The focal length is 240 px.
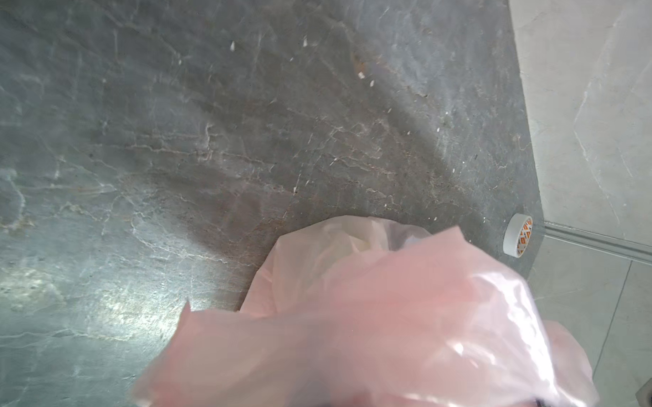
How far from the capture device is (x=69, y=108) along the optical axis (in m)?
0.117

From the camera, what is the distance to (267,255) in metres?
0.195

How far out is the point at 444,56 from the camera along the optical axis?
27.0 centimetres

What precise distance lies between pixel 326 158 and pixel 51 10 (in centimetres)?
16.5

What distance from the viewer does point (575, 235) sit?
0.720 meters

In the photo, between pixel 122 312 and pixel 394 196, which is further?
pixel 394 196

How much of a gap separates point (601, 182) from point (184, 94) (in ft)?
2.626

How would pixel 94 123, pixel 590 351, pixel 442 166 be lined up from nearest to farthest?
pixel 94 123
pixel 442 166
pixel 590 351

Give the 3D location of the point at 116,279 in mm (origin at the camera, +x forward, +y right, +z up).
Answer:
(143, -122, -42)

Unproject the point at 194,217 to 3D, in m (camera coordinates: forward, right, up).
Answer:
(0.159, -0.086, -0.008)

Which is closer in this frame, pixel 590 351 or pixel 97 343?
pixel 97 343

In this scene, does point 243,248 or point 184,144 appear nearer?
point 184,144

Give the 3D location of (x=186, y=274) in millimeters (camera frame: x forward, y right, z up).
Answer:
(164, -94, -44)

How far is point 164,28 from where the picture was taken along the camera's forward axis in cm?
13.0

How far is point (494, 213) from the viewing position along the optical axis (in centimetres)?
45.7

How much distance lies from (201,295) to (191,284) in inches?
0.44

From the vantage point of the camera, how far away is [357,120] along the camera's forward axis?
8.59 inches

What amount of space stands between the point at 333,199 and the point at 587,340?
0.884m

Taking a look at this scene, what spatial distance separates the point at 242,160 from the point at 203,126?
0.031 m

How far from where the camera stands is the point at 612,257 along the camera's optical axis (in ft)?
2.198

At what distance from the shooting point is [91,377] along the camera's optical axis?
0.482ft

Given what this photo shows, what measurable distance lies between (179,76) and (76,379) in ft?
0.571

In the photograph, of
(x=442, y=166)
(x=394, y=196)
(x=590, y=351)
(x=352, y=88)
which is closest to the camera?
(x=352, y=88)
